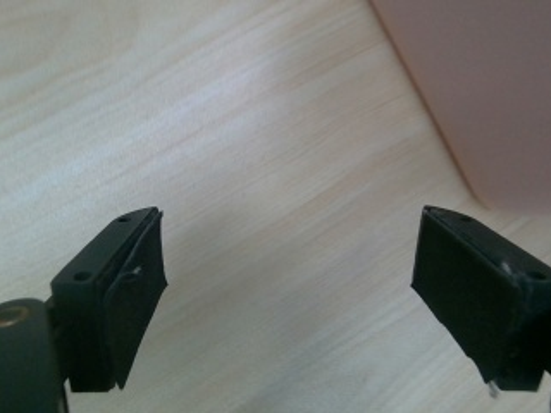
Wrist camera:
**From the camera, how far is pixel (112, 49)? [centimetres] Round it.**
14

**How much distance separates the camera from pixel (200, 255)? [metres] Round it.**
0.14

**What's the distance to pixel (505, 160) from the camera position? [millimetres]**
153

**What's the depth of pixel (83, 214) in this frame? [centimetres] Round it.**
13

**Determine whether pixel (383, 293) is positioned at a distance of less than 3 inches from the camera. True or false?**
False

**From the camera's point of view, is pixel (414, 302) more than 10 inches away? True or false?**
False

